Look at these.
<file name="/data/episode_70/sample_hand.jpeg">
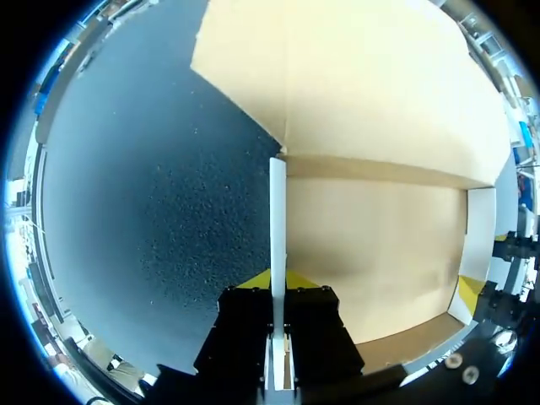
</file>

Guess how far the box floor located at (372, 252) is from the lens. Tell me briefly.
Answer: Approximately 10.5 cm.
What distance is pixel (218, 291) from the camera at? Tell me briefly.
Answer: About 10.9 cm from the camera.
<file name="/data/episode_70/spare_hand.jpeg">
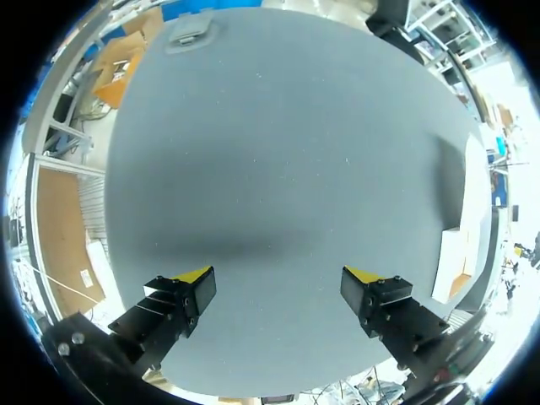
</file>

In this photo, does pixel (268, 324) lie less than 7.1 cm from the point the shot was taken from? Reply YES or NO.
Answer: NO
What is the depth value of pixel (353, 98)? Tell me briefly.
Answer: Depth: 18.8 cm.
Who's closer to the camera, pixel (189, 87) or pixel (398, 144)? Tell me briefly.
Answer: pixel (189, 87)
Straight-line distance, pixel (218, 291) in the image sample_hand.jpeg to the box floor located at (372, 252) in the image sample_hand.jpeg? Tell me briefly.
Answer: Around 10.9 cm, point to point.
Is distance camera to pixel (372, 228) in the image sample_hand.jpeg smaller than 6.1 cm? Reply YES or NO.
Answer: NO
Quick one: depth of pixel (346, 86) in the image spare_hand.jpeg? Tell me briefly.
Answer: Close to 18.7 cm.
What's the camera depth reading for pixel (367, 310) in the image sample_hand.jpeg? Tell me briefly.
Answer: 10.7 cm or so.
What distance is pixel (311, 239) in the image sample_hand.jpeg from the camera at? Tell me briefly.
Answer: About 10.6 cm from the camera.
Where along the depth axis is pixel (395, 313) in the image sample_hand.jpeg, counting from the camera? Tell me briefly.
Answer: Roughly 10.6 cm from the viewpoint.
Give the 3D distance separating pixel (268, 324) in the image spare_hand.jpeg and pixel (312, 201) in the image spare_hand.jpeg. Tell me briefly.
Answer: ~14.8 cm
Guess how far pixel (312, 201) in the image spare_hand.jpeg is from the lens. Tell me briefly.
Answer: Around 17.8 cm.
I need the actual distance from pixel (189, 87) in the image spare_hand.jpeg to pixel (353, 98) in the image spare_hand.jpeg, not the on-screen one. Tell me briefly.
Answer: Around 20.8 cm, point to point.
